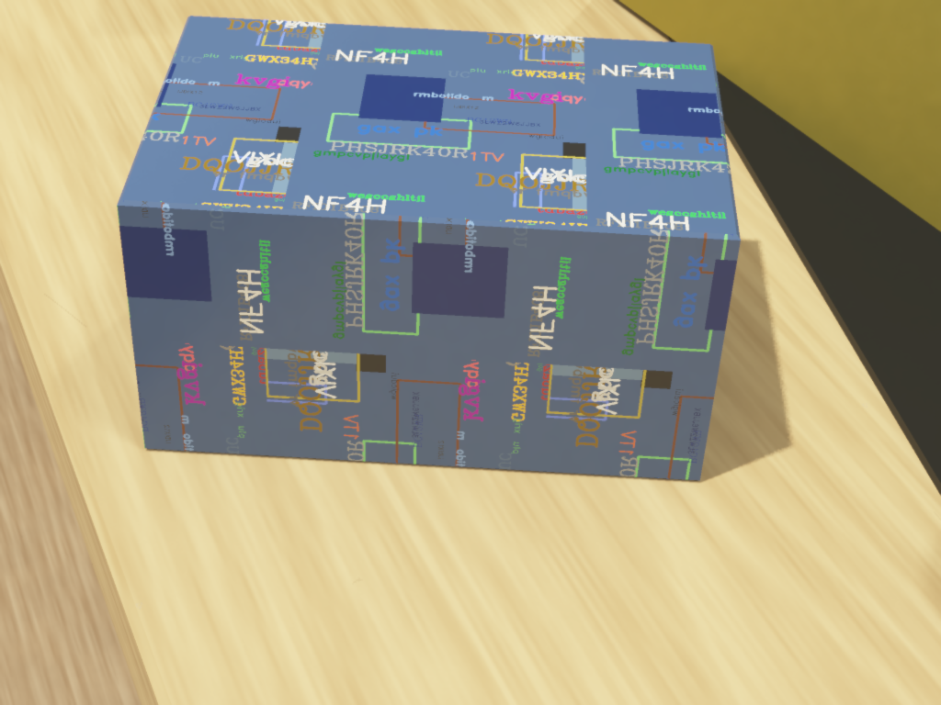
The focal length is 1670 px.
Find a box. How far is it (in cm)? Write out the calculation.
Position in the image: (431, 248)
Edges: (120, 228), (736, 264)
Size in pixels = √((736 - 120)² + (264 - 228)²) = 617 px
Real size ≈ 12.1 cm
Distance from the camera = focal length · real size / size in pixels = 1670 · 12.1 / 617 = 32.8 cm
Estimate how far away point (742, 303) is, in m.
0.415
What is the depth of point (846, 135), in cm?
45.9
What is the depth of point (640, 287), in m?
0.331
